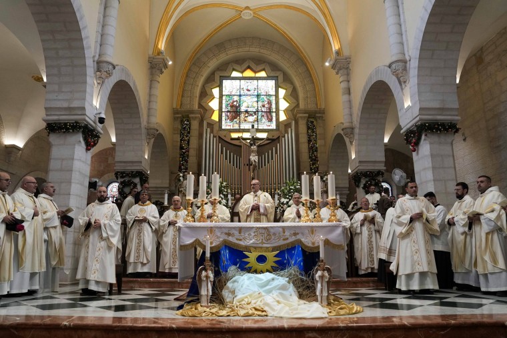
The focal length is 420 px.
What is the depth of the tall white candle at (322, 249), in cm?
446.9
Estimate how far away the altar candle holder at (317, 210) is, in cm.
534.0
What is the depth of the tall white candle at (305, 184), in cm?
542.8
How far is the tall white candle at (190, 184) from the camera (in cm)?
503.1
